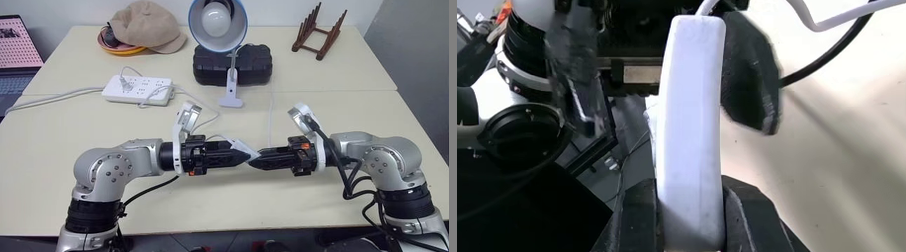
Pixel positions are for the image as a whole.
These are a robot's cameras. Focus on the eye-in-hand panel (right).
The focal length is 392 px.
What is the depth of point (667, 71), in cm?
9.3
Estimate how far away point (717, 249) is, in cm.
7.9
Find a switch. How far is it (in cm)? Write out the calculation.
Location: (691, 143)
Edges: (653, 134), (719, 135)
Size in pixels = √((719 - 653)² + (135 - 134)²) = 66 px
Real size ≈ 1.5 cm
Depth = focal length · real size / size in pixels = 392 · 1.5 / 66 = 8.9 cm
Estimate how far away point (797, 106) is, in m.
0.272
